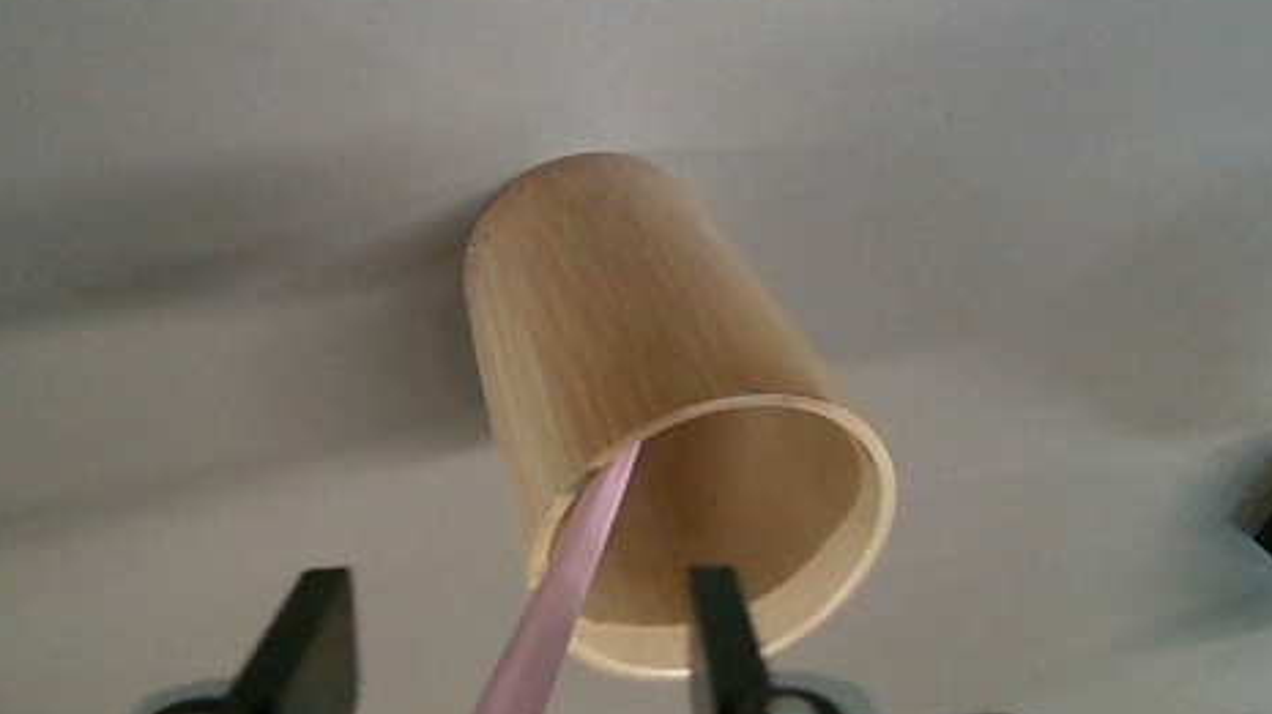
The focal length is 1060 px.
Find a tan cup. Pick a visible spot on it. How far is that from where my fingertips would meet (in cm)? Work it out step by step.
Where the fingertips would meet: pixel (522, 611), depth ≈ 16.4 cm
Tan cup: pixel (625, 329), depth ≈ 24.1 cm
Forward = object depth − fingertip depth = 24.1 − 16.4 = 7.7 cm
Right of the fingertips ≈ 1.8 cm
Down from the fingertips ≈ -3.6 cm
Total distance = √(forward² + right² + down²) = √(7.7² + 1.8² + (-3.6)²) = 8.7 cm
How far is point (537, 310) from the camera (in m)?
0.261
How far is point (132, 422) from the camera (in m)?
0.320
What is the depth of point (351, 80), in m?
0.288
